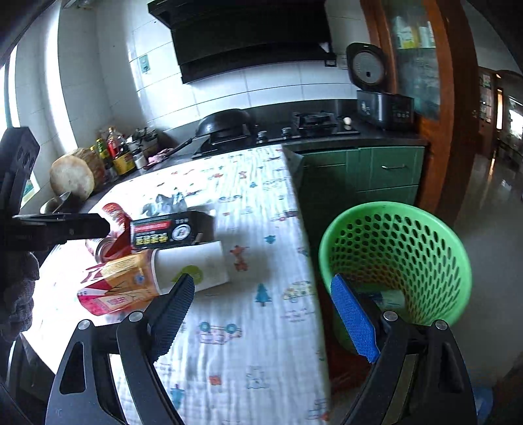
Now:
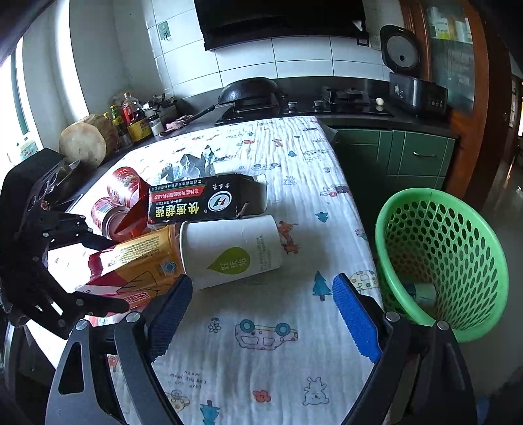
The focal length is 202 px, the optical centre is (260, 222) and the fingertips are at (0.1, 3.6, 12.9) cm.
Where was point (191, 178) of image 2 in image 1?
[163, 214]
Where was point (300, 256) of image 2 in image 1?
[248, 272]
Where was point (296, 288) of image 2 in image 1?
[242, 297]
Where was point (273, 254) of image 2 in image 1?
[221, 271]
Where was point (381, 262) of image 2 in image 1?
[322, 273]
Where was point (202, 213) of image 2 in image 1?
[169, 242]
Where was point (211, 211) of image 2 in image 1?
[175, 240]
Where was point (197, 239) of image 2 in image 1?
[164, 261]
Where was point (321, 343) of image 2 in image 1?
[260, 339]
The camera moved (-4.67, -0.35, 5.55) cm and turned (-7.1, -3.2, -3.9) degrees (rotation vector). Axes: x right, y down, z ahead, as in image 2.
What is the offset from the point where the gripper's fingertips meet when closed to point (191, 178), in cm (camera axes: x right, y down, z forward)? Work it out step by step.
Match in image 1: (163, 214)
Lens distortion: too large to triangulate
Depth by eye ~ 23.7 cm
Right of the camera ~ -8.6 cm
Down from the camera ~ -5.5 cm
Offset = (right, down, depth) - fingertips = (-8.6, -5.5, 23.7) - (0.1, 3.6, 12.9) = (-8.7, -9.1, 10.8) cm
If I closed now, would that point be between the fingertips? no
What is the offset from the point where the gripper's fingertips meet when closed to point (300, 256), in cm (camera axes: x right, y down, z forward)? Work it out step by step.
Match in image 1: (248, 272)
Lens distortion: small
Corrected for the turn = (248, 272) rotated by (7.1, 3.2, 3.9) degrees = (257, 246)
Shift in x = 257 - 300 = -43 px
Pixels from centre = 257 - 260 = -3 px
Depth = (focal length * move right - pixels from centre * move ahead) / shift = (202 * (-4.67) - (-3) * 5.55) / (-43) = (-943.34 - (-16.65)) / (-43) = -926.69 / (-43) = 21.6 cm
Right of the camera = (x - centre x) * depth / focal length = (300 - 260) * 21.6 / 202 = 4.3 cm
Down from the camera = (y - centre y) * depth / focal length = (256 - 222) * 21.6 / 202 = 3.6 cm
Offset = (right, down, depth) - fingertips = (4.3, 3.6, 21.6) - (0.1, 3.6, 12.9) = (4.2, 0.0, 8.7) cm
If I closed now, would that point be between the fingertips? no
